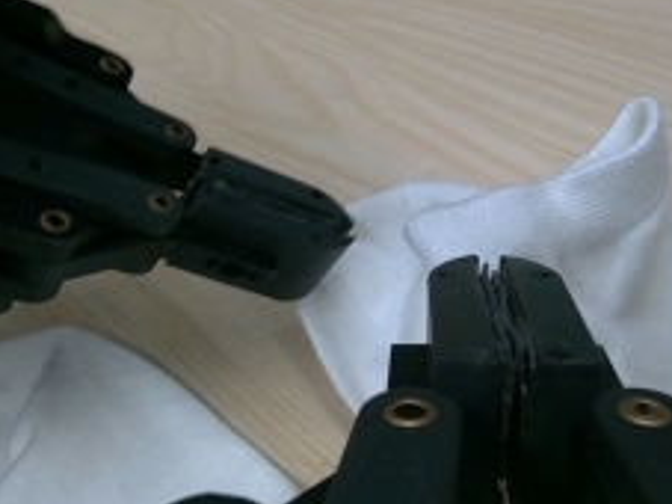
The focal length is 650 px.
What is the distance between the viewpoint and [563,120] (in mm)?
208

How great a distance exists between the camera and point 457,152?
0.21 m

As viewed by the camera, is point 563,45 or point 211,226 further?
point 563,45

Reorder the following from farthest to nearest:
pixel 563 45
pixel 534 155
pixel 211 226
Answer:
pixel 563 45 > pixel 534 155 > pixel 211 226

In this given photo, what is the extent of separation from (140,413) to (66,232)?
2.76 inches

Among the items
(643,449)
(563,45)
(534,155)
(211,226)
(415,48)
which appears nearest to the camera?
(643,449)

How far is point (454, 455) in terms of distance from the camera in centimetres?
6.1

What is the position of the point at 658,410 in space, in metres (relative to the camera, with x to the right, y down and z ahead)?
(0.035, 0.017, 0.065)

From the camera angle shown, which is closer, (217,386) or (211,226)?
(211,226)

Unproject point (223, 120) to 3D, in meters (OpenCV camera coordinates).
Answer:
(-0.041, -0.050, 0.254)

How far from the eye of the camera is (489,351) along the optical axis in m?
0.07

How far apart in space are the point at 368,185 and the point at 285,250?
0.213 feet

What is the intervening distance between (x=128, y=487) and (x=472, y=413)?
0.419 feet

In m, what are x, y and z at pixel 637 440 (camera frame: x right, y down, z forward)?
(0.030, 0.019, 0.060)

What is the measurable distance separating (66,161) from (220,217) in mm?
32

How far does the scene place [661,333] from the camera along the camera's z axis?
5.68 inches

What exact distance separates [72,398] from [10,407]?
0.063 ft

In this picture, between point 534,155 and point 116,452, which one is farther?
point 534,155

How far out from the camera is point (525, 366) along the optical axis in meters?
0.07

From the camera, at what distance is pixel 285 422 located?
172 mm

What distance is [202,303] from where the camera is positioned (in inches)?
8.02

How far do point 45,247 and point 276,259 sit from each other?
4.9cm

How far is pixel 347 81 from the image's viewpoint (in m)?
0.25
